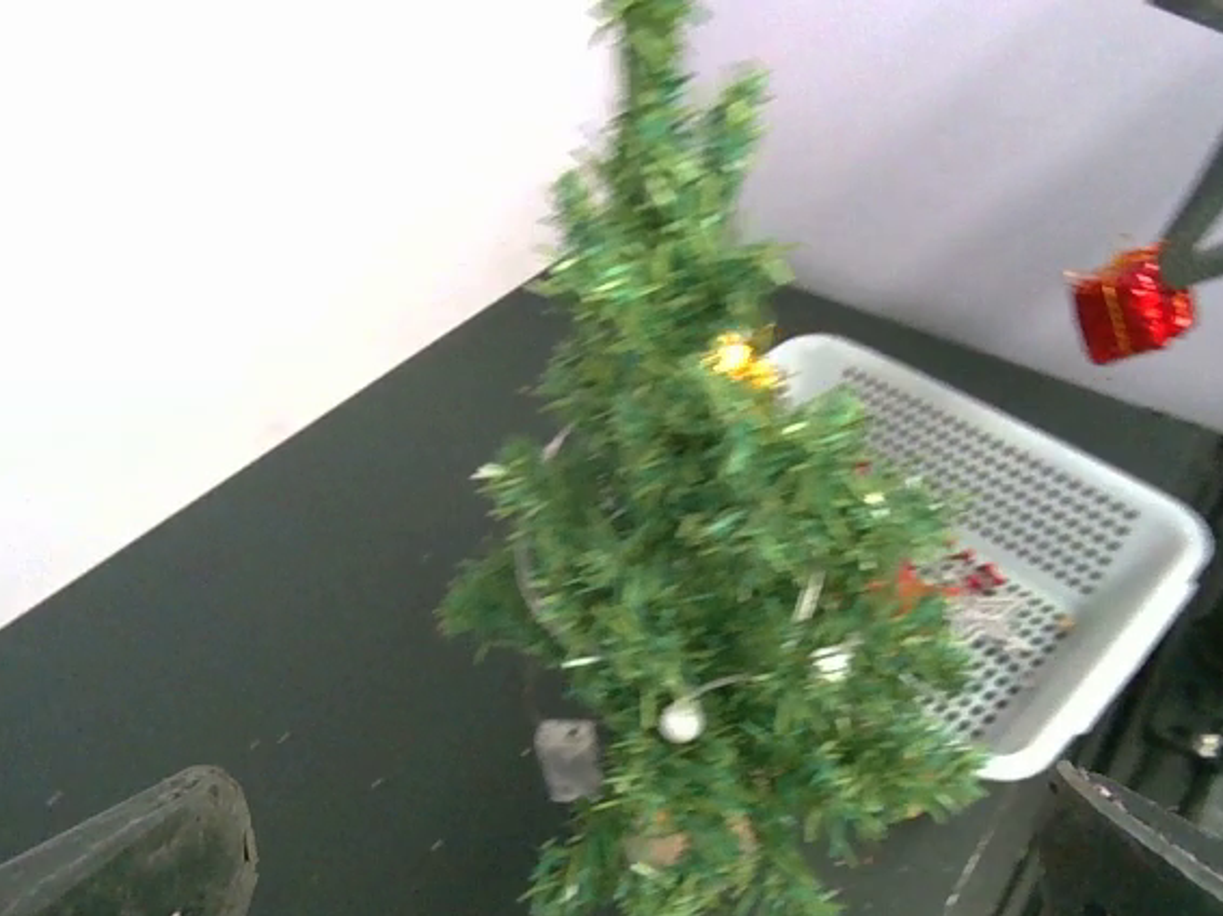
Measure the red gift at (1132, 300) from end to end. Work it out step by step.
Real size ≈ 4.1 cm
Edge pixels: (1119, 256), (1147, 351)
Size in the image = √((1147 - 1119)² + (351 - 256)²) = 99 px
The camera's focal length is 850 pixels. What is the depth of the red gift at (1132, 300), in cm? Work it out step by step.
Distance = focal length · real size / size in the image = 850 · 4.1 / 99 = 35.2 cm
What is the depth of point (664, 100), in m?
0.231
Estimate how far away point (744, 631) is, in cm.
31.3
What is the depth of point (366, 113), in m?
0.759
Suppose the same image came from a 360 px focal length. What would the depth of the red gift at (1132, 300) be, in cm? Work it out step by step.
Distance = focal length · real size / size in the image = 360 · 4.1 / 99 = 14.9 cm
